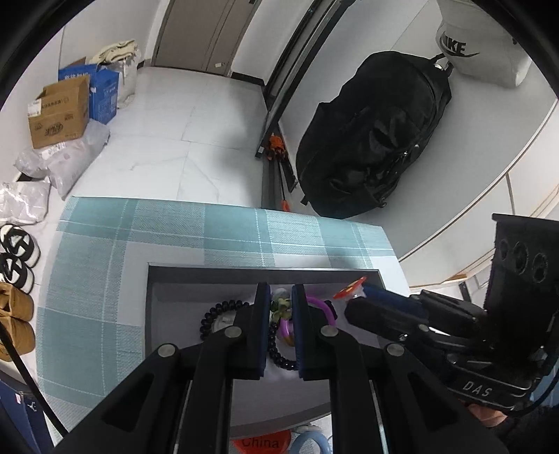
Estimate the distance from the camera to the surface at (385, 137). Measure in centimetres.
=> around 33.2 centimeters
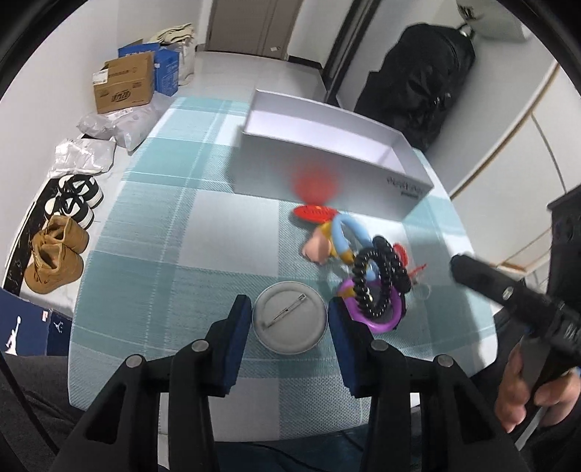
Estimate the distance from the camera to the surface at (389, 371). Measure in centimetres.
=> around 6.0 centimeters
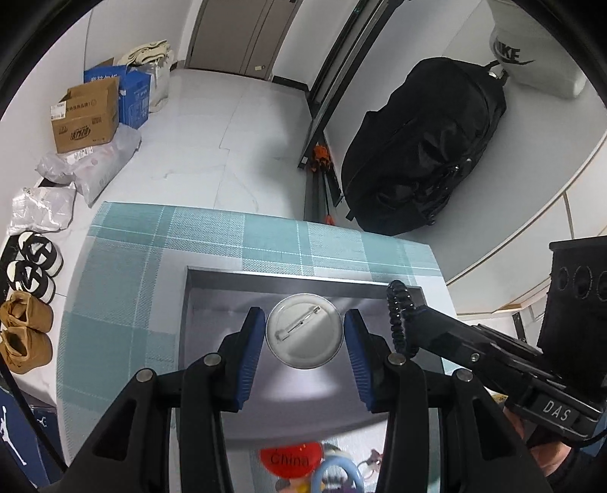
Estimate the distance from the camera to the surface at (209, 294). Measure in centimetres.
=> around 14.6 centimeters
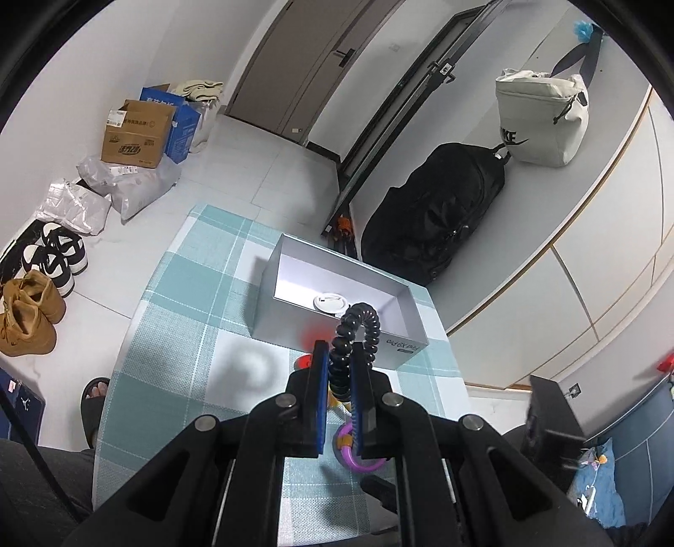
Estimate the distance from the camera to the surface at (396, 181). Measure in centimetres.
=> around 111.3 centimeters
